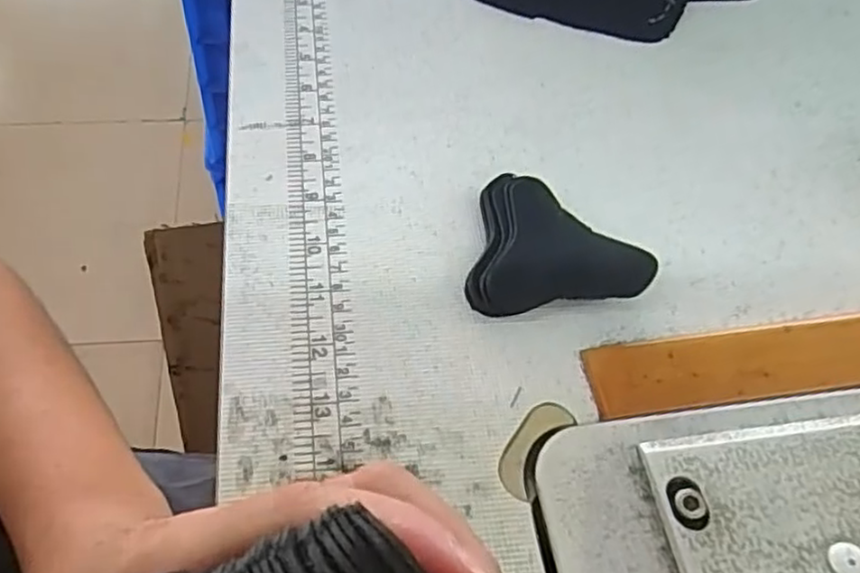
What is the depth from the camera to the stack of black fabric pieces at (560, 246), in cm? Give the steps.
Opposite edges: (470, 270), (658, 270)
Actual size across the line of sight ≈ 8.5 cm
Apparent size = 658 − 470 = 188 px
Focal length ≈ 680 px
Distance from the camera = focal length × actual size / apparent size = 680 × 8.5 / 188 = 30.7 cm
